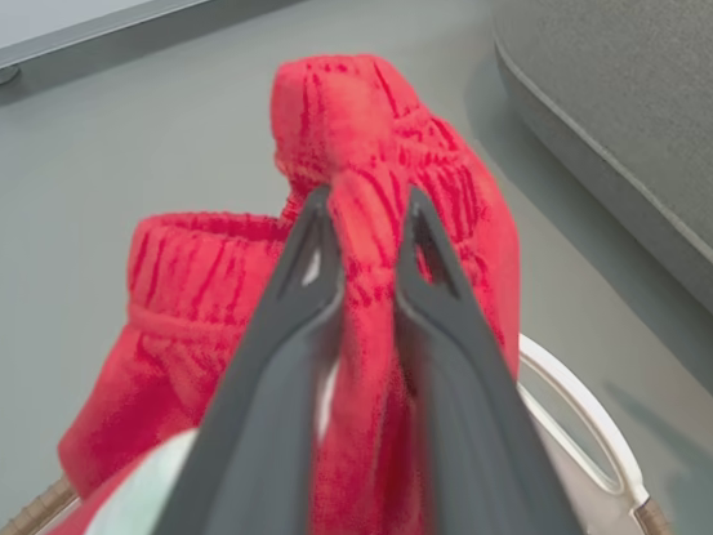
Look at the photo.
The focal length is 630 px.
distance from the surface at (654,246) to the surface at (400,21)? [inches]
It's about 14.6 in.
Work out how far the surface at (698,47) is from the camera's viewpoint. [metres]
That's 0.358 m.
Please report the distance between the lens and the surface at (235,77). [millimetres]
Looks like 620 mm.
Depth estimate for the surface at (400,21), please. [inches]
Roughly 26.8 in from the viewpoint.
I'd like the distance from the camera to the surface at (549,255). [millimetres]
About 555 mm.
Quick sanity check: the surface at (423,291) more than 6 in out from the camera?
no
